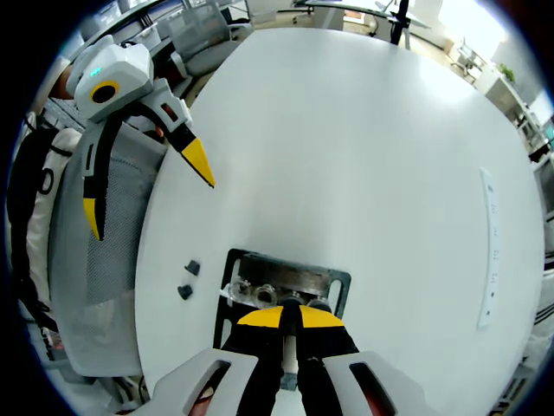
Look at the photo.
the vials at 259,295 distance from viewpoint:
5.6 inches
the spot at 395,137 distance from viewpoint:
8.6 inches
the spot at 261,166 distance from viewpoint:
8.8 inches
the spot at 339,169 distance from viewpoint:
8.4 inches
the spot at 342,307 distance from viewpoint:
7.0 inches
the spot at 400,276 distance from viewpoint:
7.2 inches
